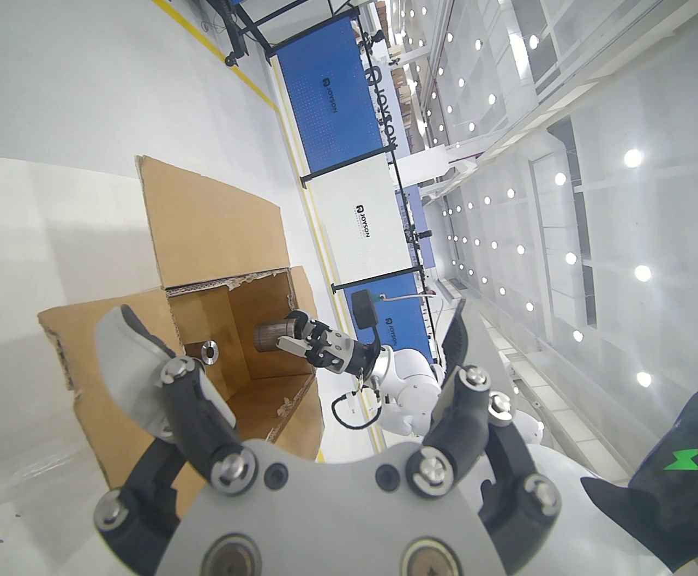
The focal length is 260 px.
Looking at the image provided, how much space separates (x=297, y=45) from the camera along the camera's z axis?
276.8 centimetres

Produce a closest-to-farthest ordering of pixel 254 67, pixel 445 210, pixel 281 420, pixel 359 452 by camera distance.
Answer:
pixel 281 420
pixel 254 67
pixel 359 452
pixel 445 210

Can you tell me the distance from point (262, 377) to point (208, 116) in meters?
1.81

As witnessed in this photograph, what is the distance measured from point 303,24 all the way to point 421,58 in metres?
5.01

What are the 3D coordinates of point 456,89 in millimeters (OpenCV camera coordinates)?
(2923, -4842, 5966)

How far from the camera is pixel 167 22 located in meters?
1.39

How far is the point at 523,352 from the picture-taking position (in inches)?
237.86

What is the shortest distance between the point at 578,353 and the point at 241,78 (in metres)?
6.77

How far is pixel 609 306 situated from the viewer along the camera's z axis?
3989 mm

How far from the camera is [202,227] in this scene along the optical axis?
0.925ft

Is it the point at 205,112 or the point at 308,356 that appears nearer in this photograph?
the point at 308,356

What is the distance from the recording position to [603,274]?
399.9 centimetres

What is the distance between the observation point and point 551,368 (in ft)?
17.29

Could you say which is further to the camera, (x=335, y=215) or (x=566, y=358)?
(x=566, y=358)

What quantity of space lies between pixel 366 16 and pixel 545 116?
3308 millimetres

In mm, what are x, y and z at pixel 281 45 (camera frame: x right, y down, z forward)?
(-593, -2798, 2799)

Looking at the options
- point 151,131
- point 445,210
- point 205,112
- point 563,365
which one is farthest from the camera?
point 445,210

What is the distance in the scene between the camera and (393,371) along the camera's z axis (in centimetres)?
42.5

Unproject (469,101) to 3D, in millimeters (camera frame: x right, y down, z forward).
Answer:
(3029, -4265, 5594)

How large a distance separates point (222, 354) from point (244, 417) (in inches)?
5.35

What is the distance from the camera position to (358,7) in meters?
2.38

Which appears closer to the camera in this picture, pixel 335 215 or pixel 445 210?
pixel 335 215

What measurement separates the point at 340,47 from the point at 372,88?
536mm
